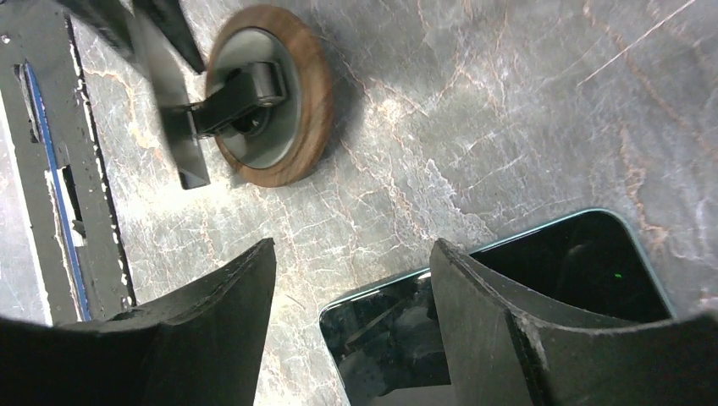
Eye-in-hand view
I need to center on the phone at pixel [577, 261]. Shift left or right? right
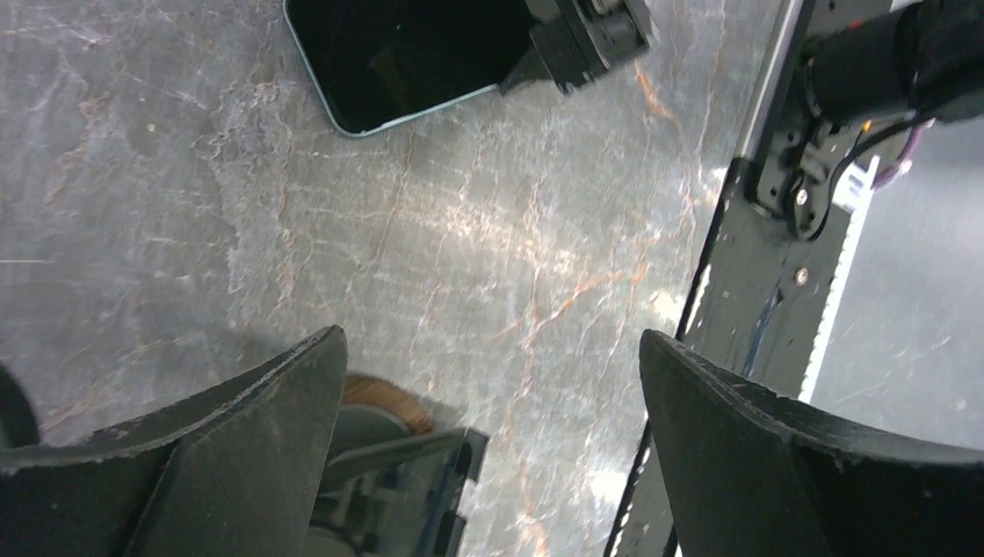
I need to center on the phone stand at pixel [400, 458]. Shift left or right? left
